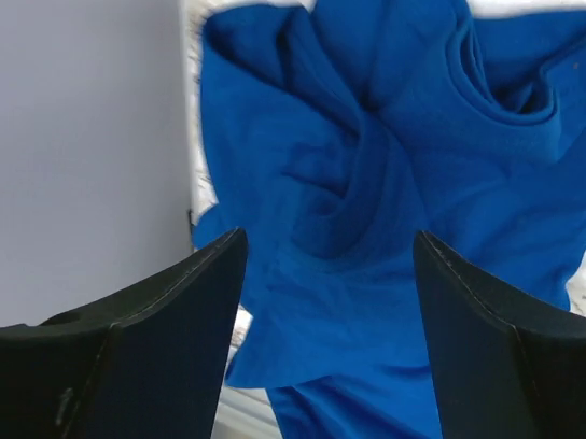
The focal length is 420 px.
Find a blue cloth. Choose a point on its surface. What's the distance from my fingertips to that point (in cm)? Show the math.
Where the fingertips would meet: at (329, 239), depth ≈ 14.9 cm
Blue cloth: at (381, 115), depth ≈ 19.6 cm
Ahead = object depth - fingertip depth = 19.6 - 14.9 = 4.7 cm
Right of the fingertips ≈ 2.2 cm
Down from the fingertips ≈ -5.1 cm
Distance = √(ahead² + right² + down²) = √(4.7² + 2.2² + (-5.1)²) = 7.3 cm
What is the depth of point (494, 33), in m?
0.176
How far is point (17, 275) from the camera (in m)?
0.227
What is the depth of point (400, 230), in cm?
19.4
